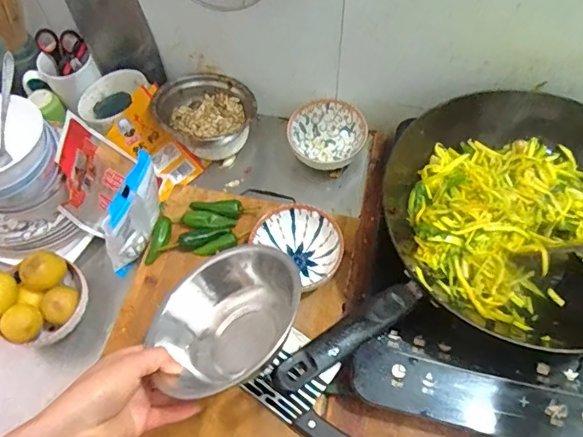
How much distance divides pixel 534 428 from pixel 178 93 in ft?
2.094

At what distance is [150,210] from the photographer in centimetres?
63.1

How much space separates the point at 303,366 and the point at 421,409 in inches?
6.63

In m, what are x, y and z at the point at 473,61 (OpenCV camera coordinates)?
(0.237, -0.205, 0.615)

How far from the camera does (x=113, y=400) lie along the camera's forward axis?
0.366 meters

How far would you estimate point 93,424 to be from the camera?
35.0cm

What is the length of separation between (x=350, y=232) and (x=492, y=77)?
0.916 ft

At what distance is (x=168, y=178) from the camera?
734 millimetres

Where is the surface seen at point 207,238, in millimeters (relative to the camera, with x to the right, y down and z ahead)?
(-114, 27, 641)

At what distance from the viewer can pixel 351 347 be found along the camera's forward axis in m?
0.431

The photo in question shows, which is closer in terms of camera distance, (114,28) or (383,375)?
(383,375)

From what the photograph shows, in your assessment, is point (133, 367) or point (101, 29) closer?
point (133, 367)

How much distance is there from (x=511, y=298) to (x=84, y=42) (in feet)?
2.329

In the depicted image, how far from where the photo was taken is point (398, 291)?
46.3 centimetres

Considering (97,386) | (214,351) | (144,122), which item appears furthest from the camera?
(144,122)

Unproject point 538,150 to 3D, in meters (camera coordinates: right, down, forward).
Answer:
(0.312, -0.086, 0.597)

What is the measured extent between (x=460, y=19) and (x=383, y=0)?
0.098 m

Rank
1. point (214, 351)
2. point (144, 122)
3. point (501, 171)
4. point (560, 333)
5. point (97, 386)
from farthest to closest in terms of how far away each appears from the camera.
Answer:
point (144, 122) > point (501, 171) > point (560, 333) > point (214, 351) > point (97, 386)

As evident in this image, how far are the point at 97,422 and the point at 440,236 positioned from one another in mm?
397

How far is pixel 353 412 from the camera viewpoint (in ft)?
1.812

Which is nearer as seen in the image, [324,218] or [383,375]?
[383,375]

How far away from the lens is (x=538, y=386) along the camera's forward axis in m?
0.508

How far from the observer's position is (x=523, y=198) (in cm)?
56.6
